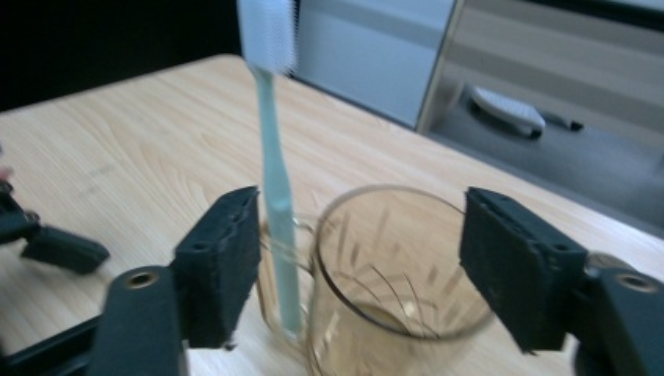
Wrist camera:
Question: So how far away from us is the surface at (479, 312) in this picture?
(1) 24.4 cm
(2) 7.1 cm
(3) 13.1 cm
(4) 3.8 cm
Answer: (3) 13.1 cm

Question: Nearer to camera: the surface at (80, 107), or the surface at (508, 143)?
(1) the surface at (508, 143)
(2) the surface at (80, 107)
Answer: (2) the surface at (80, 107)

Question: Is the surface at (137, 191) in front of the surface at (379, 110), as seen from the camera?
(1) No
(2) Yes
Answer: (2) Yes

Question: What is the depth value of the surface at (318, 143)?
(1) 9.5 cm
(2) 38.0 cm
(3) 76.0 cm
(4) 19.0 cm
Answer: (2) 38.0 cm

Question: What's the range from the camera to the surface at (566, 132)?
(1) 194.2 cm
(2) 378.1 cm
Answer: (1) 194.2 cm

